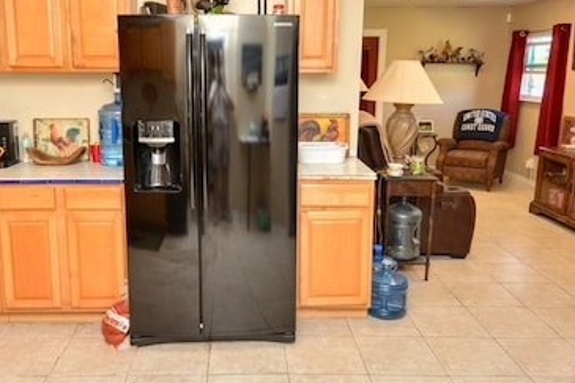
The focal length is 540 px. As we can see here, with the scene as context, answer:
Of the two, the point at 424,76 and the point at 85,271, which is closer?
the point at 85,271

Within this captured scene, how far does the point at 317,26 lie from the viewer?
3.28 metres

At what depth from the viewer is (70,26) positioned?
302 cm

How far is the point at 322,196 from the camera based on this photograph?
3.14 m

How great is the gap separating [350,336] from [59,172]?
195 cm

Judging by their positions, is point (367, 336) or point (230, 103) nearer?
point (230, 103)

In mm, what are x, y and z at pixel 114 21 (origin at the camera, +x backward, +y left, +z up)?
(-3048, 1027, 1008)

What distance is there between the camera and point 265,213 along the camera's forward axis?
112 inches

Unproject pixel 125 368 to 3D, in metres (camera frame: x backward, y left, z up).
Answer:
(-2.71, 0.83, -0.90)

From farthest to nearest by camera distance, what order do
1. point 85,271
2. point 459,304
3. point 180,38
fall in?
point 459,304
point 85,271
point 180,38

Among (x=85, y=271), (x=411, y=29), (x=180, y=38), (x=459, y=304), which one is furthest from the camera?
(x=411, y=29)

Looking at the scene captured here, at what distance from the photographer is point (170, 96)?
2.65 meters

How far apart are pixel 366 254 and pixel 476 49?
5.66 m

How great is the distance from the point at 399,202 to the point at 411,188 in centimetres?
29

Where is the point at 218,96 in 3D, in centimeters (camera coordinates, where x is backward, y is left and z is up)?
(-267, 35, 48)

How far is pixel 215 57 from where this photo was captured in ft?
8.63

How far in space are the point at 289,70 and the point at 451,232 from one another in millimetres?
2417

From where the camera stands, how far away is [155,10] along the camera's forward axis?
2.90 meters

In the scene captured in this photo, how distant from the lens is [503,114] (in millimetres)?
7160

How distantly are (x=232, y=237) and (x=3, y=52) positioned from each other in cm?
176

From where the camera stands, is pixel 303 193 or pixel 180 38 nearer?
pixel 180 38

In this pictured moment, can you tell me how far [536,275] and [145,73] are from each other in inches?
129

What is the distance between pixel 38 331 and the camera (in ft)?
10.0
